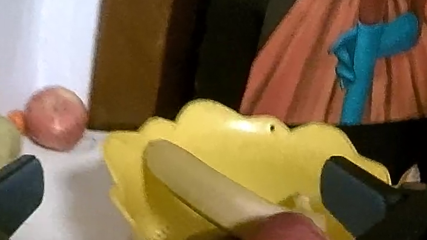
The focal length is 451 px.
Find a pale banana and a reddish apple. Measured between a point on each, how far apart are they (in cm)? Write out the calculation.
Pale banana: pixel (209, 189), depth ≈ 28.2 cm
Reddish apple: pixel (57, 119), depth ≈ 43.8 cm
Offset across the image ≈ 14.4 cm
Depth offset = 43.8 − 28.2 = 15.6 cm
Straight-line distance = √(offset across the image² + depth offset²) = √(14.4² + 15.6²) = 21.2 cm
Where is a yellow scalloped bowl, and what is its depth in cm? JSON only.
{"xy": [239, 147], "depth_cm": 36.9}
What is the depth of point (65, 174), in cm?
41.8
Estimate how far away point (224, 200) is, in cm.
27.6
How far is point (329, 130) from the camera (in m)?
0.37
